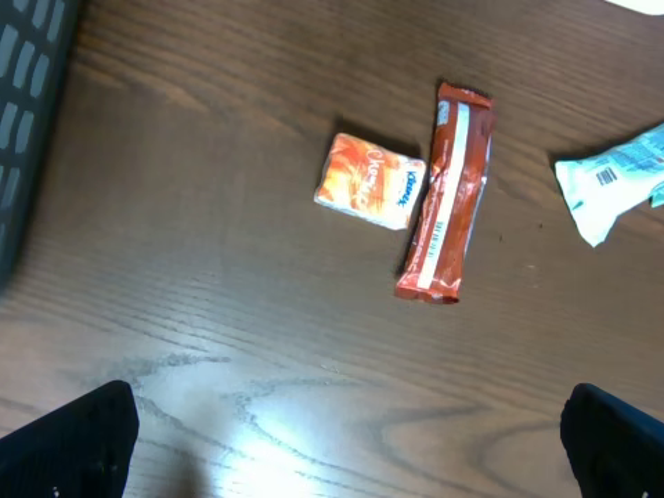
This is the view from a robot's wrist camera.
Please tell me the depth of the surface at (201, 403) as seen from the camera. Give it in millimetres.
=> 360
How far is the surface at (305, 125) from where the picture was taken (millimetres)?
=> 355
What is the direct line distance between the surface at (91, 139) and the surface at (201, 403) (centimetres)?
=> 22
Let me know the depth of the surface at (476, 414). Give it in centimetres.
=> 38
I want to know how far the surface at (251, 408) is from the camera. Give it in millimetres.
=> 364
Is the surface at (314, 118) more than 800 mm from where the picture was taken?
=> nope
